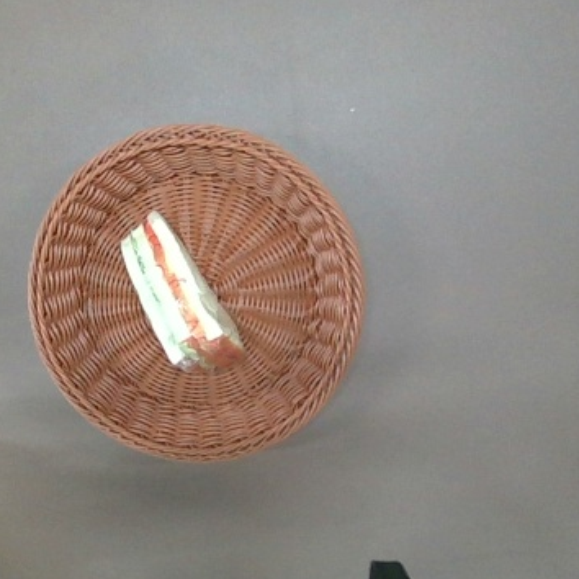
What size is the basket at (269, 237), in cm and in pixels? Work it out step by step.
Actual span ≈ 28.9 cm
Edge pixels: (196, 126), (196, 460)
Span in pixels = 460 − 126 = 334 px
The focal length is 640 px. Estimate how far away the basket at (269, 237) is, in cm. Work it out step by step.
Distance from the camera = focal length × actual span / span in pixels = 640 × 28.9 / 334 = 55.4 cm
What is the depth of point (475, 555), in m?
0.655
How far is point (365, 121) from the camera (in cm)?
56.4
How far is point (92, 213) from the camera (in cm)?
56.2
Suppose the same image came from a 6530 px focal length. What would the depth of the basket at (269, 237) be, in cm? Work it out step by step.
Distance from the camera = focal length × actual span / span in pixels = 6530 × 28.9 / 334 = 565.0 cm
